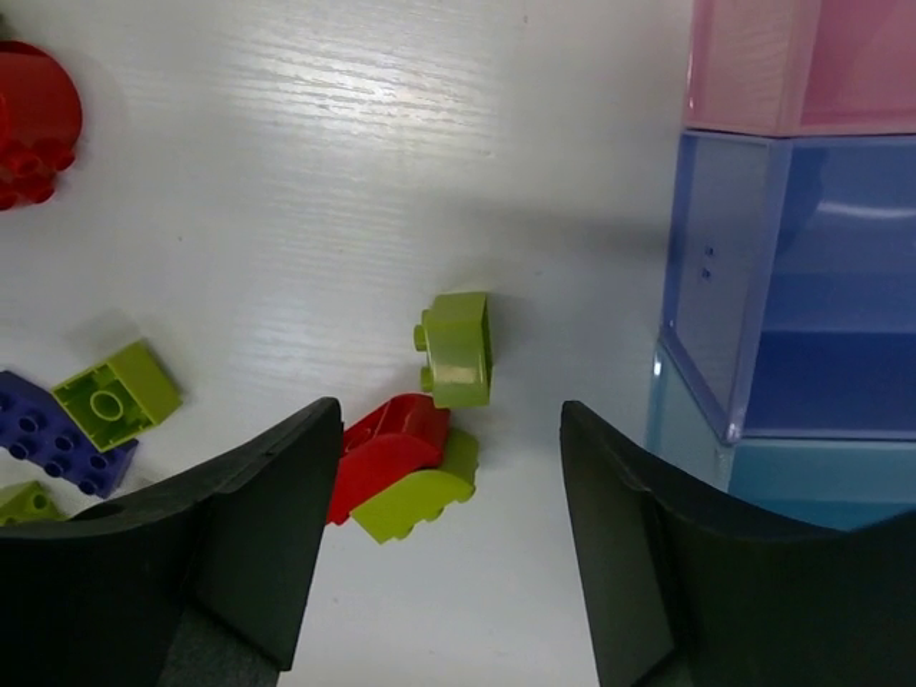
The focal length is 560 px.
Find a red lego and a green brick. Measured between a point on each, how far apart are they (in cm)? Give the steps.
Red lego: pixel (39, 99), depth ≈ 18.0 cm
Green brick: pixel (122, 397), depth ≈ 21.6 cm
Offset in the image plane ≈ 10.0 cm
Depth offset = 21.6 − 18.0 = 3.6 cm
Straight-line distance = √(offset in the image plane² + depth offset²) = √(10.0² + 3.6²) = 10.6 cm
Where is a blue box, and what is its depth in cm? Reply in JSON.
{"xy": [790, 314], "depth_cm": 20.3}
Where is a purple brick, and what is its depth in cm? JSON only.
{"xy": [39, 435], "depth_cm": 23.8}
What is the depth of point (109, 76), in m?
0.191
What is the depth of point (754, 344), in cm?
13.2
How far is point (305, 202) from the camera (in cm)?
20.2
